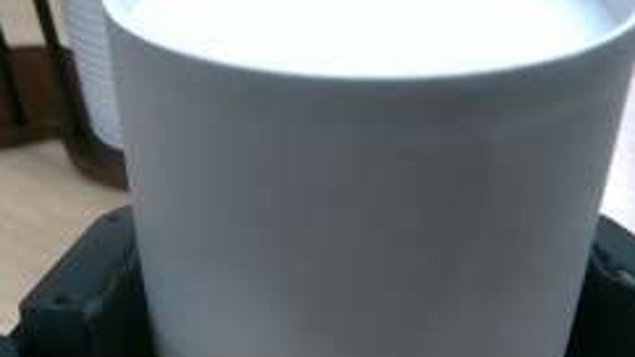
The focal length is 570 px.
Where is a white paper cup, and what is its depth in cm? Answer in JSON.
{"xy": [368, 187], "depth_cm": 4.6}
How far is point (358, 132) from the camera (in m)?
0.044
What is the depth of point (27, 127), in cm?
30.2
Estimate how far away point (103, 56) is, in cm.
25.4
